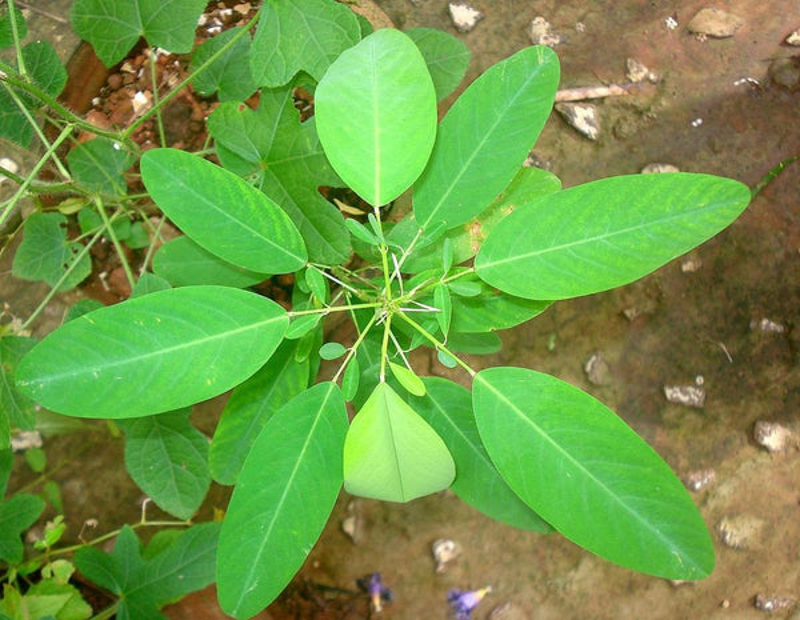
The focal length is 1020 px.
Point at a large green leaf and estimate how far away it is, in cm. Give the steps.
Pixel: (152, 354)
Edge pixels: (19, 386), (286, 322)
Size in pixels = √((286 - 19)² + (386 - 322)²) = 275 px
Real size ≈ 7.4 cm
Depth = focal length · real size / size in pixels = 1020 · 7.4 / 275 = 27.4 cm
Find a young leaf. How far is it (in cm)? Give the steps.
Pixel: (606, 234)
Edge pixels: (478, 271), (750, 194)
Size in pixels = √((750 - 478)² + (271 - 194)²) = 283 px
Real size ≈ 7.5 cm
Depth = focal length · real size / size in pixels = 1020 · 7.5 / 283 = 27.0 cm
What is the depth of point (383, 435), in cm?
27.5
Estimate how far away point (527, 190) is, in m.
0.309
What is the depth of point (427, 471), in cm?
27.8
